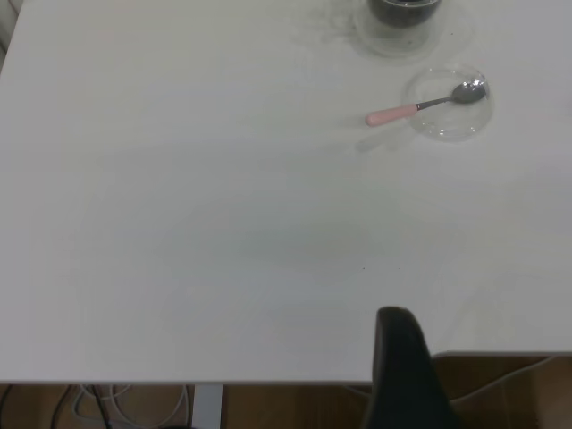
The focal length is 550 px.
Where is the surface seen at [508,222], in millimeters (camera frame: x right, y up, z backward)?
(197, -1, -502)

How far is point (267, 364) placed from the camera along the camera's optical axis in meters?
0.45

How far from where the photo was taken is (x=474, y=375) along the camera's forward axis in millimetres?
1135

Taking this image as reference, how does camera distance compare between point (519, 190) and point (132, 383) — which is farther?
point (519, 190)

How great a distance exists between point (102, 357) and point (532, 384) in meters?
0.96

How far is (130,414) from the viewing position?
1.13 m

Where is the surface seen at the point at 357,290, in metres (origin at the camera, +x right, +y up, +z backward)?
(0.057, -0.061, -0.476)

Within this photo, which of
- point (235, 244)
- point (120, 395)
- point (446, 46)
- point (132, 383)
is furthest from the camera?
point (120, 395)

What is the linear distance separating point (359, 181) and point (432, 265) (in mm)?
104

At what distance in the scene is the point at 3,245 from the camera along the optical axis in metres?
0.50

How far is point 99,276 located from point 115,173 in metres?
0.10

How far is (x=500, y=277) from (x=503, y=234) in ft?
0.14

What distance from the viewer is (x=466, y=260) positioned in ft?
1.60

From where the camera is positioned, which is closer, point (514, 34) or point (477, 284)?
point (477, 284)

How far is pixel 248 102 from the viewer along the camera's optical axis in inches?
22.24

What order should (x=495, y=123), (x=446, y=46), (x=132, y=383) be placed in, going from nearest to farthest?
(x=132, y=383) < (x=495, y=123) < (x=446, y=46)

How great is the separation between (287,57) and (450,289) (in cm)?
29.7

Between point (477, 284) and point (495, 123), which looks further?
point (495, 123)

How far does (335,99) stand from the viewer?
0.56m

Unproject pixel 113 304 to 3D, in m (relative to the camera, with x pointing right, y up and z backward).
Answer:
(-0.154, -0.072, -0.475)

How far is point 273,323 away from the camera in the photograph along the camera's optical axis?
465 millimetres

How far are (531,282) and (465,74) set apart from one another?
0.752 feet

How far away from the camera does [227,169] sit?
531mm
